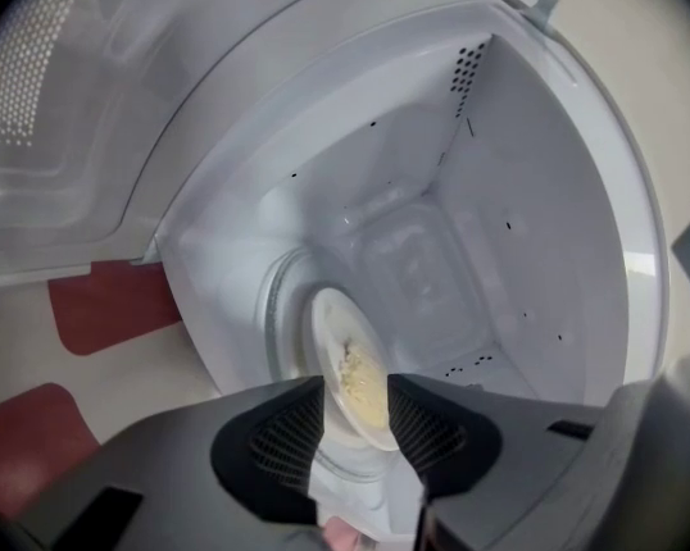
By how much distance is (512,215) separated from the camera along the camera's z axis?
0.429ft

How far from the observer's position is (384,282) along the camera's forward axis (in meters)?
0.316

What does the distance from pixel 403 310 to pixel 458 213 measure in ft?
0.567

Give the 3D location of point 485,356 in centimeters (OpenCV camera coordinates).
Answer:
(22.6, 13.0, 25.5)

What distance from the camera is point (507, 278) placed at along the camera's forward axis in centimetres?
18.6

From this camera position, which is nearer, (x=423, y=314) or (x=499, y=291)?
(x=499, y=291)

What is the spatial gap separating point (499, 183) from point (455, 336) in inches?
9.90

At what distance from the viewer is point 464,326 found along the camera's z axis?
0.281m

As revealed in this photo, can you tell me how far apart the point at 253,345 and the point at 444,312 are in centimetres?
28.7

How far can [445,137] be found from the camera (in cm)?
12.0

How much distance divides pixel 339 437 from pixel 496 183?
0.233 meters

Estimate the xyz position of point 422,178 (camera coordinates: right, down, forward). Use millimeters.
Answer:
(95, -121, 217)

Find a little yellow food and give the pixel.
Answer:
[361, 379]

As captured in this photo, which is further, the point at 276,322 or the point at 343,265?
the point at 343,265

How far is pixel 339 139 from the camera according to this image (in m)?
0.080

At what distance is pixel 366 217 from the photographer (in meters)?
0.283

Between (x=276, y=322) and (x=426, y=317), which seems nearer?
(x=276, y=322)

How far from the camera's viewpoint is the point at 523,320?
0.573ft
